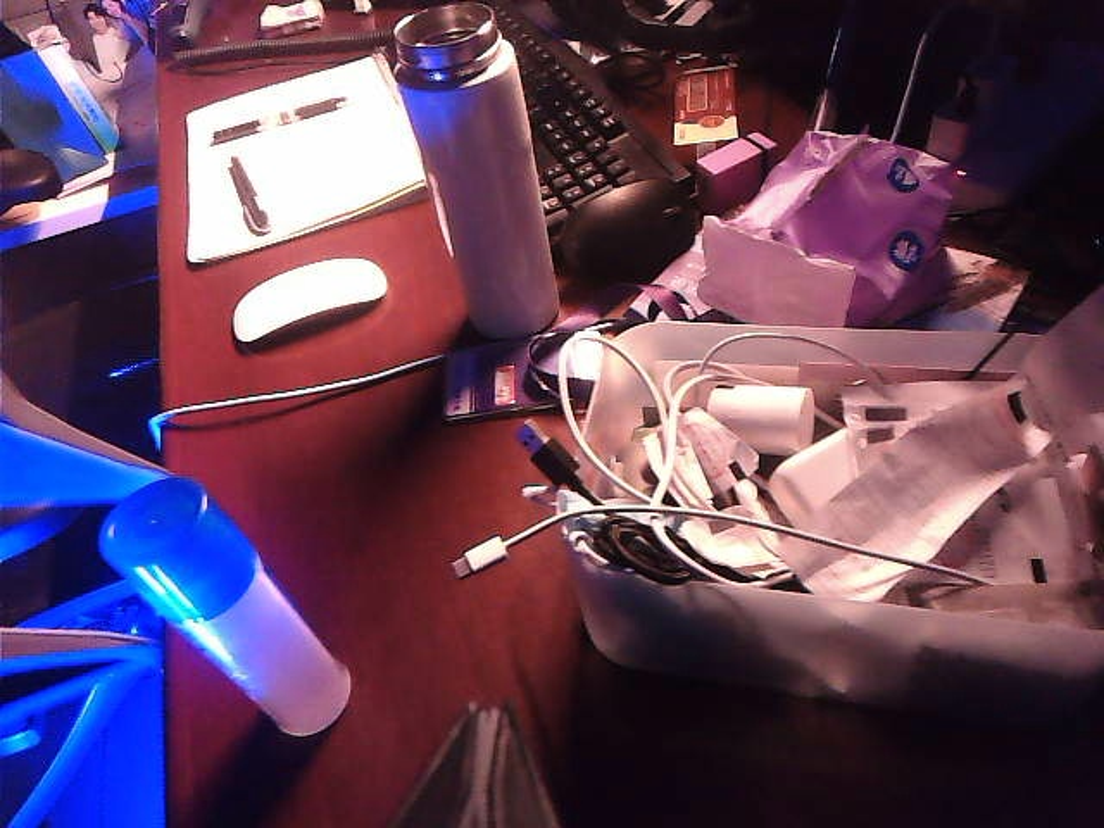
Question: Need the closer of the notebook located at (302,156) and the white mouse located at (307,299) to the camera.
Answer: The white mouse

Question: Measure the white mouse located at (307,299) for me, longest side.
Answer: 12cm

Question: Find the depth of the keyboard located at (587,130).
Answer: 64cm

